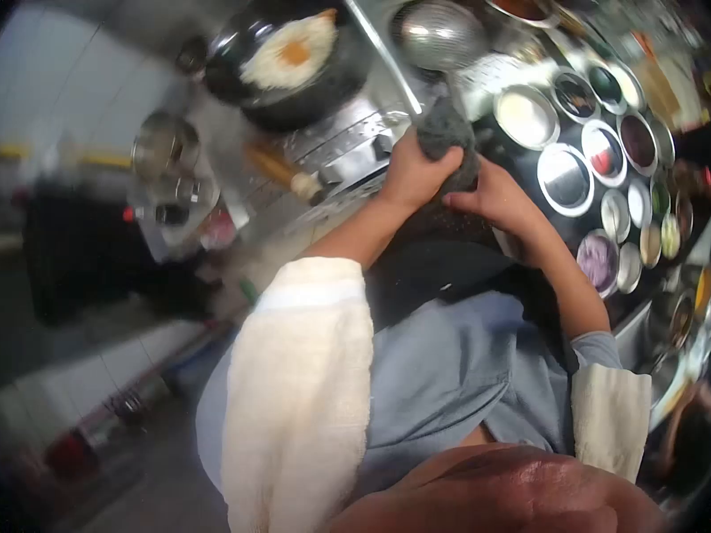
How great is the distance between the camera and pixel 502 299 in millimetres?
254

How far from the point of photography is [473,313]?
0.782ft

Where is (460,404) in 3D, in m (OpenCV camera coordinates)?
(0.071, 0.095, 0.160)

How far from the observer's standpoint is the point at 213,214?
825 mm

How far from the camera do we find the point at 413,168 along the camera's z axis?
30.1cm

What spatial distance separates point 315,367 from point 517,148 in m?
0.961

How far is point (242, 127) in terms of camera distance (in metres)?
0.720

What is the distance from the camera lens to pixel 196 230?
2.829 feet

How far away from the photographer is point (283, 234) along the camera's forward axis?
0.879 m

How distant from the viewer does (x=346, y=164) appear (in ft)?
2.049

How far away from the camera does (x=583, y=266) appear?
18.75 inches

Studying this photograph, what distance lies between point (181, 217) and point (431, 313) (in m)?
0.936

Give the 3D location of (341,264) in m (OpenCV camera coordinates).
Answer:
(-0.012, -0.002, 0.230)

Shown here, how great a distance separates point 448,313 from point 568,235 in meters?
0.641

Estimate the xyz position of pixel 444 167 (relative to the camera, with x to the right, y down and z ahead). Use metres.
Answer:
(0.106, -0.118, 0.299)
